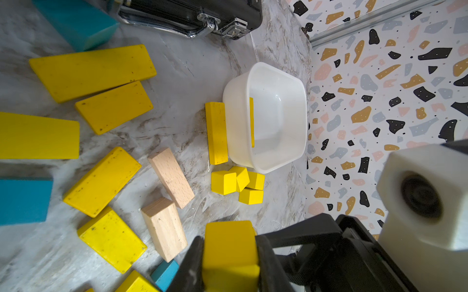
Measured from the camera's view, what's the offset of the yellow bar at 215,132 from the yellow block at 229,242 in left/right, up/down and forward/back? left by 2.3 centimetres / up by 7.4 centimetres / forward by 16.3 centimetres
Hey, can you tell me if the yellow bar is wider than 6 centimetres? no
To land on the yellow bar, should the white bin at 278,75 move up or down on screen? down
Is the white bin at 278,75 farther from the camera than the yellow block at 229,242? Answer farther if so, closer if not. farther
